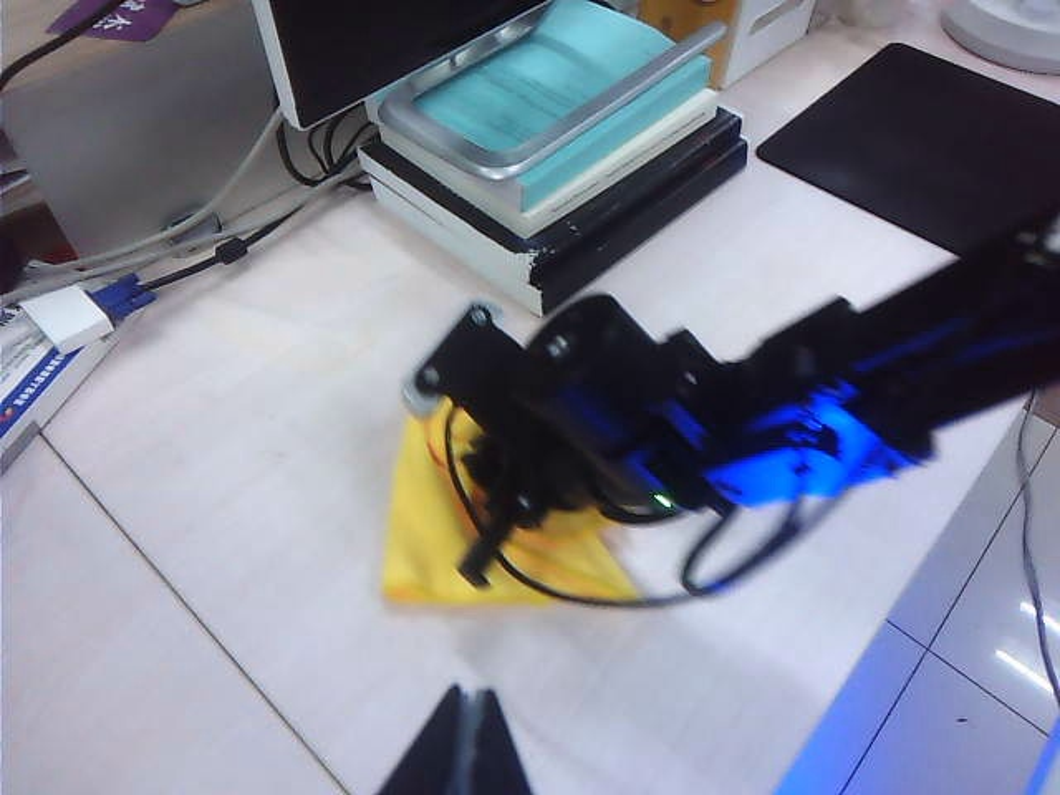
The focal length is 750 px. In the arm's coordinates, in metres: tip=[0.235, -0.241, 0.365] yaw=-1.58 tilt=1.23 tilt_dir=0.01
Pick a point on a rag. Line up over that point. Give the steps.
Rag: at (434, 555)
Where the gripper would land: below the image
Error right in the image ≈ -0.069 m
Error up in the image ≈ 0.197 m
Image right, in the arm's axes = (cos(yaw), sin(yaw)) = (cos(-1.58), sin(-1.58)) = (-0.009, -1.000)
Image up, in the arm's axes = (-sin(yaw), cos(yaw)) = (1.000, -0.009)
Move = error right × image right + error up × image up = -0.069 × (-0.009, -1.000) + 0.197 × (1.000, -0.009) = (0.198, 0.067) m
Goal = tip + move = (0.235, -0.241) + (0.198, 0.067) = (0.433, -0.174) m
Distance to move = √(0.198² + 0.067²) = 0.209 m
Lined up before moving (within 0.02 m)? 0.209 ≥ 0.02, so no
